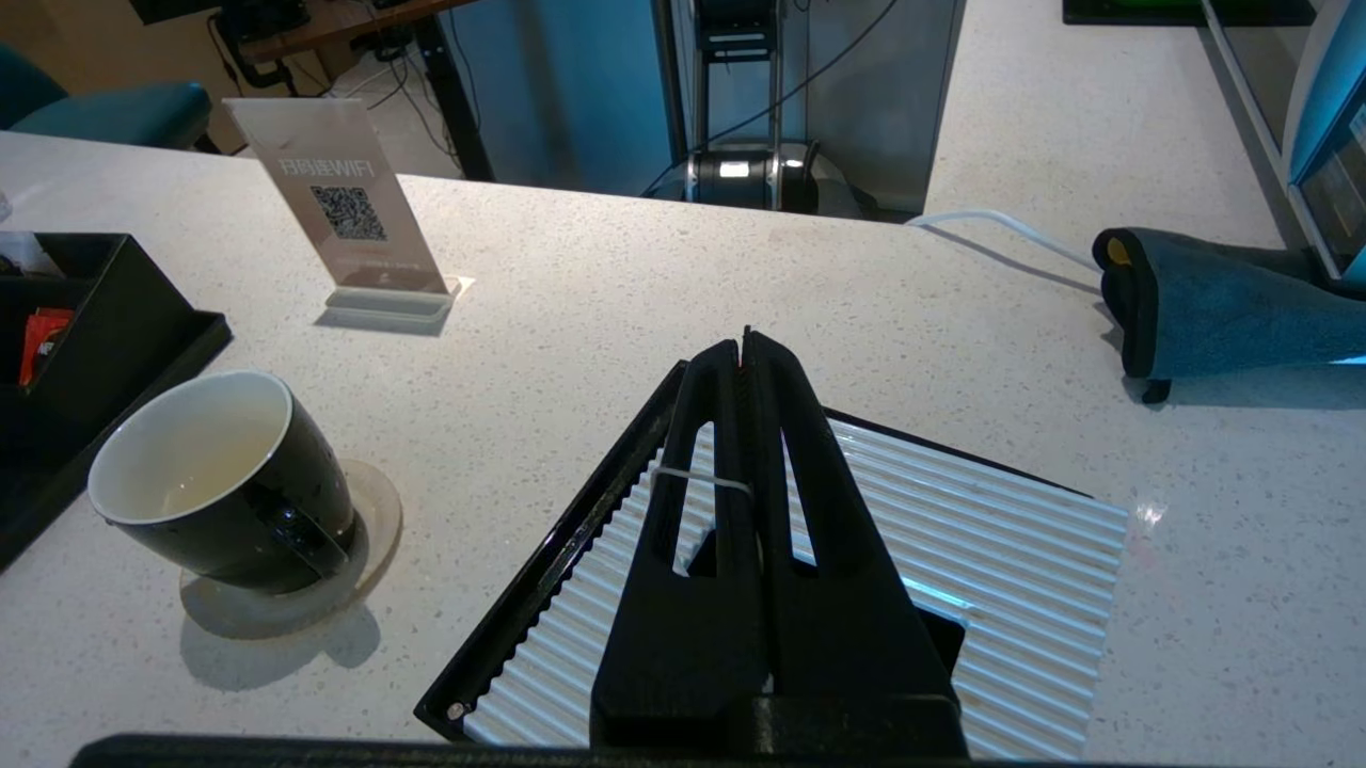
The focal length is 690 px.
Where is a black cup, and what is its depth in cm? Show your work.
Pixel: (216, 473)
Edges: (154, 399), (299, 588)
Size in pixels = √((299 - 154)² + (588 - 399)²) = 238 px
Physical size ≈ 11.7 cm
Depth = focal length · physical size / size in pixels = 690 · 11.7 / 238 = 33.9 cm
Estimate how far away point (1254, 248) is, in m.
0.434
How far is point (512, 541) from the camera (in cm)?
37.2
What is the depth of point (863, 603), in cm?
7.8
